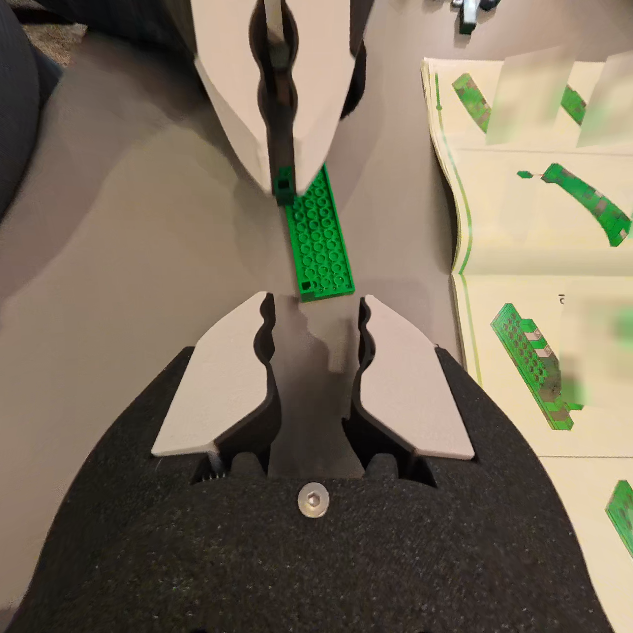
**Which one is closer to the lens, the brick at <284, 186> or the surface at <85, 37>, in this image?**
Should be the brick at <284, 186>.

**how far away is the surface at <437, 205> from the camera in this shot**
The depth is 18.2 cm.

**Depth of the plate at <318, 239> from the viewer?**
The camera is 16.7 cm from the plate at <318, 239>.

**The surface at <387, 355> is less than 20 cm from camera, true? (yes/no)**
yes

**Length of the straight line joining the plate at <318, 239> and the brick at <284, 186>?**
My estimate is 5.0 cm.

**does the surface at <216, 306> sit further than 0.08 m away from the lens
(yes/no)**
yes

